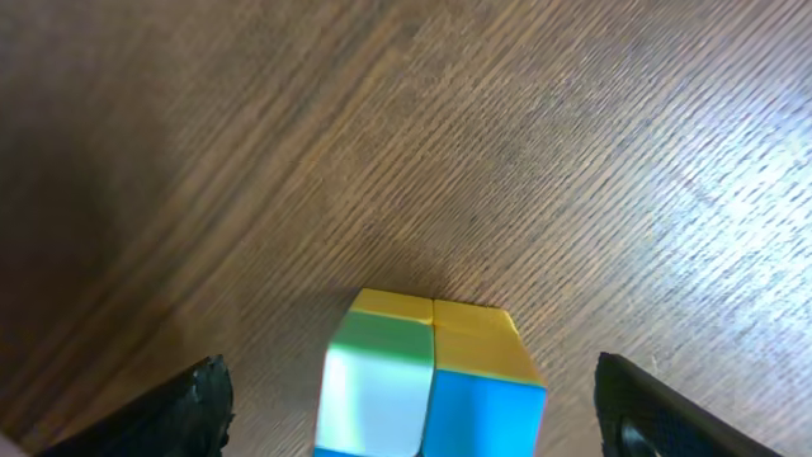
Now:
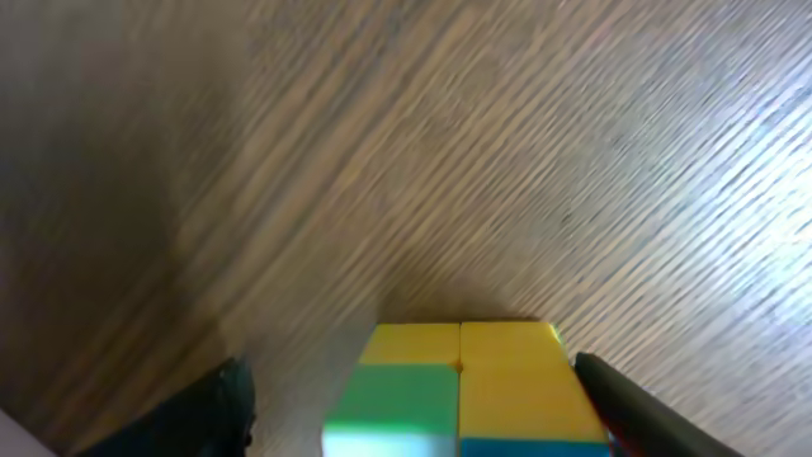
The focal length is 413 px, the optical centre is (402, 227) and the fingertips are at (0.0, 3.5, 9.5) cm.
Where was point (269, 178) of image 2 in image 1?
[227, 182]
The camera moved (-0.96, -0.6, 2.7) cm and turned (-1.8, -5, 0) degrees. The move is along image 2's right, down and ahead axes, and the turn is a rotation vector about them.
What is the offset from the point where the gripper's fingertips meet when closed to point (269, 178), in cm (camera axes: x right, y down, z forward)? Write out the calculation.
Match in image 1: (227, 182)
Lens distortion: small
Corrected for the turn = (227, 182) rotated by (1.8, 5, 0) degrees = (268, 170)
Parallax in y = 170 - 178 = -8 px, too small to triangulate
Estimated depth ≈ 11.8 cm
Right of the camera = (x - centre x) * depth / focal length = (269 - 402) * 11.8 / 413 = -3.8 cm
Down from the camera = (y - centre y) * depth / focal length = (178 - 227) * 11.8 / 413 = -1.4 cm
From the fingertips = (right, down, depth) - fingertips = (-3.8, -1.4, 11.8) - (0.0, 3.5, 9.5) = (-3.8, -4.9, 2.3) cm
Would the fingertips close on that exact spot? no
